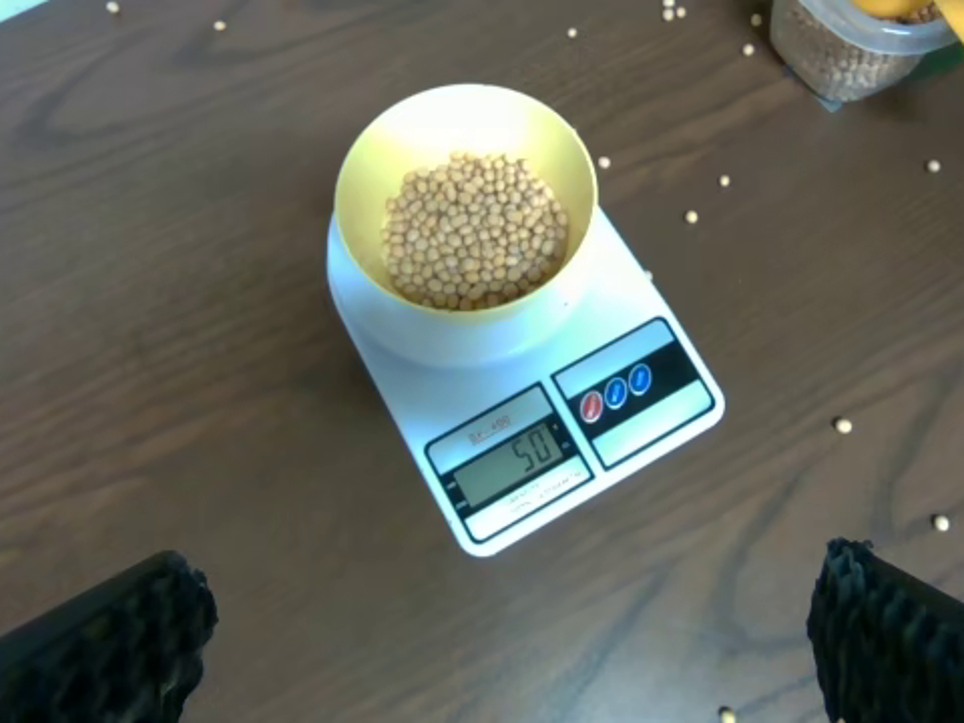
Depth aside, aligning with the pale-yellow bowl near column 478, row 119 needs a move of 17 millimeters to the left and 38 millimeters up.
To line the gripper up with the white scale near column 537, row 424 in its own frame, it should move 12 millimeters to the right and 100 millimeters down.
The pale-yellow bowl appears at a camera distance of 328 millimeters.
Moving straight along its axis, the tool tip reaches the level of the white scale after 209 millimeters.
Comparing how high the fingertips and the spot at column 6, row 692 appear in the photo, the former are higher.
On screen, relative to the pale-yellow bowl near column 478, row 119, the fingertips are lower.
